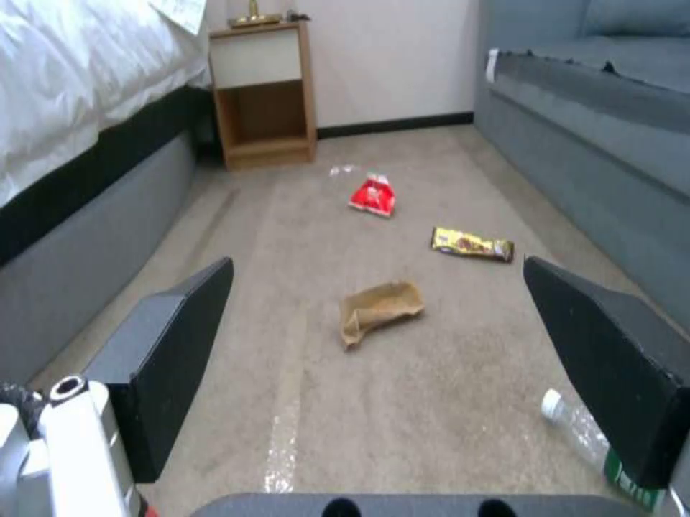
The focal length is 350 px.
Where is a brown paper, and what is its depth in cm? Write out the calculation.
Position in the image: (379, 308)
Edges: (339, 327), (418, 288)
Size in pixels = √((418 - 339)² + (327 - 288)²) = 88 px
Physical size ≈ 17.7 cm
Distance = focal length · physical size / size in pixels = 350 · 17.7 / 88 = 70.4 cm
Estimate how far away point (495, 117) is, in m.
1.48
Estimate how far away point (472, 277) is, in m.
0.84
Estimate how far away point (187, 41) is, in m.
1.24
